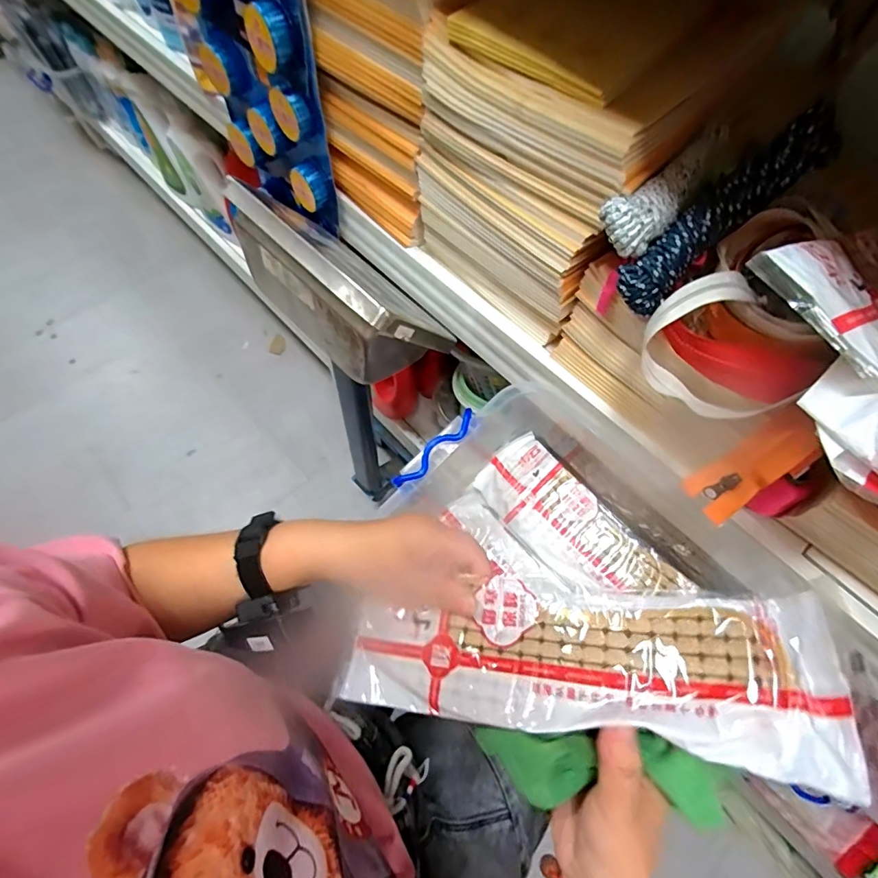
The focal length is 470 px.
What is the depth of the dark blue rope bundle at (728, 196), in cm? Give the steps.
Edges: (621, 297), (836, 115)
True size ≈ 19.1 cm
Size in pixels = √((836 − 621)² + (297 − 115)²) = 282 px
Depth = focal length × true size / size in pixels = 470 × 19.1 / 282 = 31.8 cm
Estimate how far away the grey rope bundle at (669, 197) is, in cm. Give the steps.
Edges: (600, 222), (729, 131)
True size ≈ 11.5 cm
Size in pixels = √((729 − 600)² + (222 − 131)²) = 158 px
Depth = focal length × true size / size in pixels = 470 × 11.5 / 158 = 34.2 cm
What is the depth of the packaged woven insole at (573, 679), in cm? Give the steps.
Edges: (361, 611), (855, 716)
True size ≈ 31.7 cm
Size in pixels = √((855 − 361)² + (716 − 611)²) = 505 px
Depth = focal length × true size / size in pixels = 470 × 31.7 / 505 = 29.5 cm
